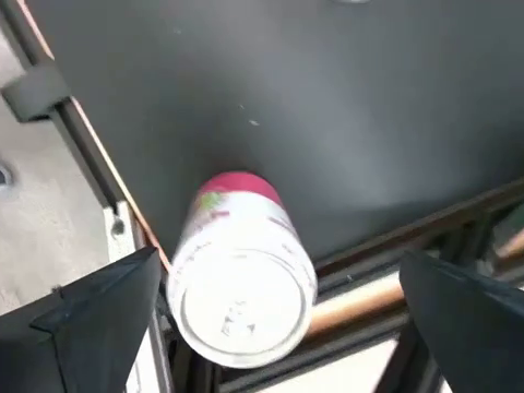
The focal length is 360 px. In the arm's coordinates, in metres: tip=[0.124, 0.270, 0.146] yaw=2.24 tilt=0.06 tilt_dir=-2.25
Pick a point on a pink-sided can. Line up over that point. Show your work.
Pink-sided can: pixel (241, 272)
Going straight down, the gripper lands at: (265, 161)
Offset right in the image ≈ -0.013 m
Offset up in the image ≈ -0.019 m
Image right, in the arm's axes = (cos(yaw), sin(yaw)) = (cos(2.24), sin(2.24)) = (-0.620, 0.784)
Image up, in the arm's axes = (-sin(yaw), cos(yaw)) = (-0.784, -0.620)
Move = offset right × image right + offset up × image up = -0.013 × (-0.620, 0.784) + (-0.019) × (-0.784, -0.620) = (0.023, 0.002) m
Goal = tip + move = (0.124, 0.270) + (0.023, 0.002) = (0.147, 0.272) m
Length of the move = √(0.023² + 0.002²) = 0.023 m
Lined up before the move (within 0.02 m)? 0.023 ≥ 0.02, so no
